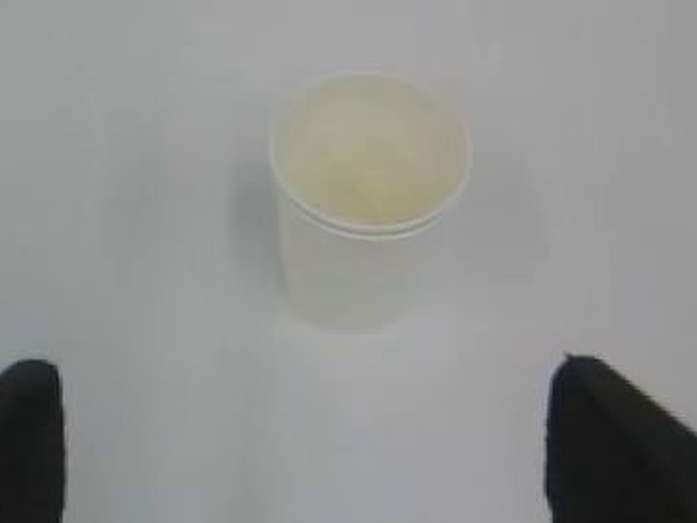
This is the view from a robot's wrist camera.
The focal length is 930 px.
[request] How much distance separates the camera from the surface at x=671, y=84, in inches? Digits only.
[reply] 20.2
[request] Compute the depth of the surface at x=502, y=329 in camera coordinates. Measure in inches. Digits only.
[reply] 15.9
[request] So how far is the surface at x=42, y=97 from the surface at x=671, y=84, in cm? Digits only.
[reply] 33.2
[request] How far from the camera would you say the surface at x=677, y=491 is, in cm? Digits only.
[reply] 9.0
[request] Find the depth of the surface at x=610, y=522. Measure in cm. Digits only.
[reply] 10.4
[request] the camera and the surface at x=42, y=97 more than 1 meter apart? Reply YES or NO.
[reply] NO
